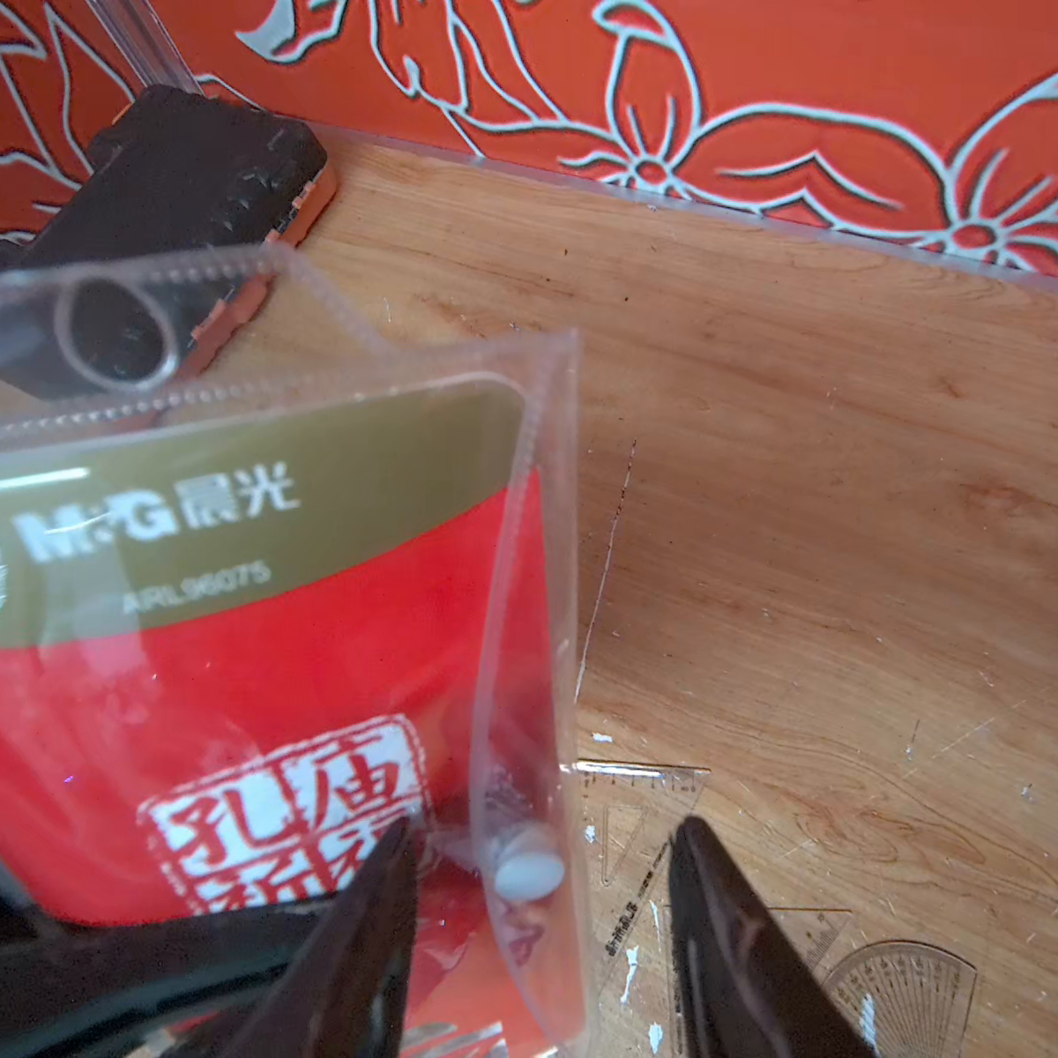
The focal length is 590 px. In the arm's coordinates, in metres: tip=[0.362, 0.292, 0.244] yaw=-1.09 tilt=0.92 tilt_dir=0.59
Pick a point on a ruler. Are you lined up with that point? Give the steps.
Ruler: at (639, 799)
Going straight down, the gripper lands at: (617, 835)
Error right in the image ≈ 0.012 m
Error up in the image ≈ 0.016 m
Image right, in the arm's axes = (cos(yaw), sin(yaw)) = (cos(-1.09), sin(-1.09)) = (0.462, -0.887)
Image up, in the arm's axes = (-sin(yaw), cos(yaw)) = (0.887, 0.462)
Move = error right × image right + error up × image up = 0.012 × (0.462, -0.887) + 0.016 × (0.887, 0.462) = (0.020, -0.003) m
Target = tip + move = (0.362, 0.292) + (0.020, -0.003) = (0.382, 0.289) m
Distance to move = √(0.020² + (-0.003)²) = 0.02022 m
Lined up (within 0.02 m)? 0.02022 ≥ 0.02, so no
